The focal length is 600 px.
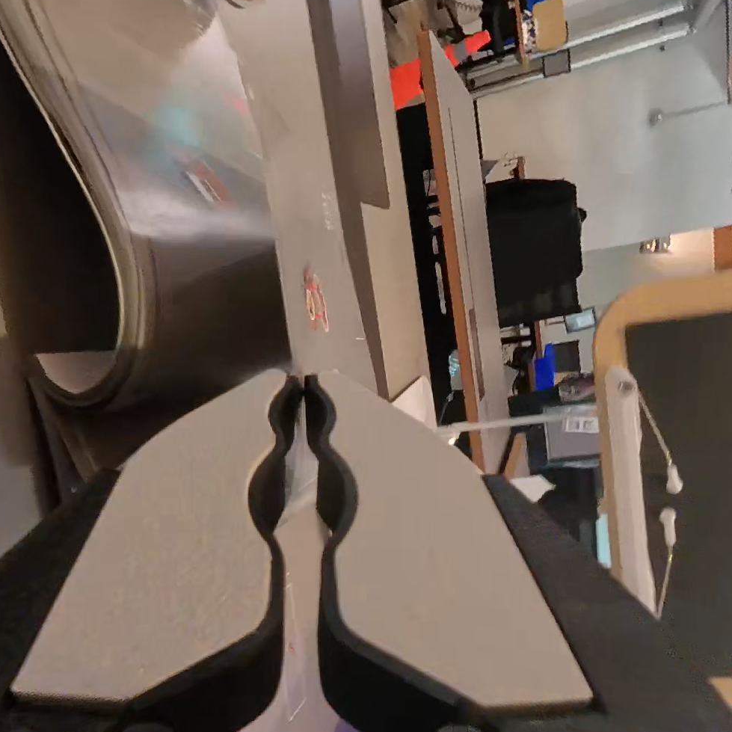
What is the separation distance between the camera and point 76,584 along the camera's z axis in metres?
0.070

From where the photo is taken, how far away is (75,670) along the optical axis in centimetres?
6.0

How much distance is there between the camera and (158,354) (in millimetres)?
145

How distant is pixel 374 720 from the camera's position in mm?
69

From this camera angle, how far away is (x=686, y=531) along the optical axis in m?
0.489

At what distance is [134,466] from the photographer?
92mm

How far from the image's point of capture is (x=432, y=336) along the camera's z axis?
1790 millimetres

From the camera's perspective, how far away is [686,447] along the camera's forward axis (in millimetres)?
489

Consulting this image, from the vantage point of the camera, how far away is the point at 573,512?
241.3 cm
